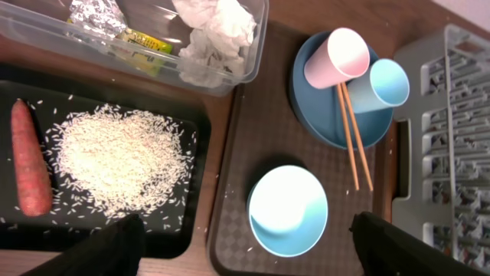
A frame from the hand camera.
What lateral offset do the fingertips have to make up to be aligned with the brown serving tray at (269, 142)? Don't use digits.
Right: four centimetres.

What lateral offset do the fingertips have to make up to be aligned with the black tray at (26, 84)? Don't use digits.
Left: twenty-seven centimetres.

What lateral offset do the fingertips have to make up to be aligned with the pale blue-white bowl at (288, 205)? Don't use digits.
Right: six centimetres.

